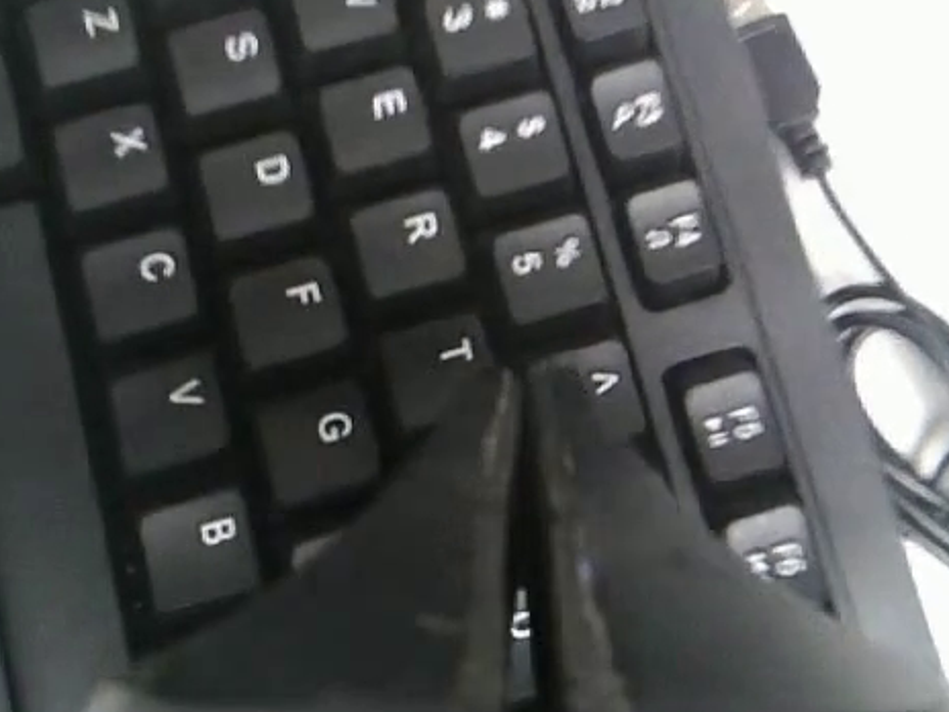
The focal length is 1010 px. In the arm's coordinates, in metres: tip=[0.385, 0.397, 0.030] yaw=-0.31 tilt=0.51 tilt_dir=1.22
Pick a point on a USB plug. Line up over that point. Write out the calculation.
USB plug: at (770, 48)
Spot straight below the gripper: (514, 472)
Gap right in the image ~ 0.042 m
Gap up in the image ~ 0.069 m
Image right, in the arm's axes = (cos(yaw), sin(yaw)) = (cos(-0.31), sin(-0.31)) = (0.952, -0.305)
Image up, in the arm's axes = (-sin(yaw), cos(yaw)) = (0.305, 0.952)
Move = gap right * image right + gap up * image up = 0.042 * (0.952, -0.305) + 0.069 * (0.305, 0.952) = (0.061, 0.053) m
New position = tip + move = (0.385, 0.397) + (0.061, 0.053) = (0.446, 0.450) m
Length of the move = sqrt(0.061**2 + 0.053**2) = 0.081 m
Lined up already (within 0.02 m)? 0.081 >= 0.02, so no
